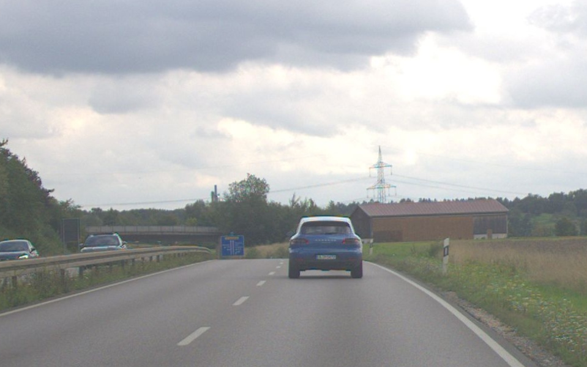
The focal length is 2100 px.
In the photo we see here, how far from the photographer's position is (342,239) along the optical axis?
53023mm

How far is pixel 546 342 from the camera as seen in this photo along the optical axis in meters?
25.1

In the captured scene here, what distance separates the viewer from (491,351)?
22.9 meters

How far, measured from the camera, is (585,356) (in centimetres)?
2196

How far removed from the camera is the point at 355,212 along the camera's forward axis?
51888mm

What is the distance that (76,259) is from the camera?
48.2 m

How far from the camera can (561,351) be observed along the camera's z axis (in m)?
23.3
